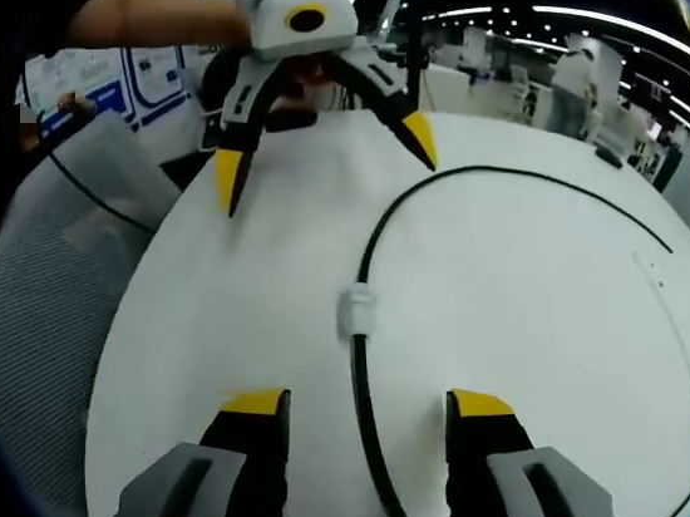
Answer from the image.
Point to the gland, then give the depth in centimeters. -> column 358, row 310, 15 cm
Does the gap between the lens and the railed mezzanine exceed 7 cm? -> can't see any railed mezzanine
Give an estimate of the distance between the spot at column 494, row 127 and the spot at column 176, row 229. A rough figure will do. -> 61 cm
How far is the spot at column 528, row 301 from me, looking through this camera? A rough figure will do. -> 16 cm
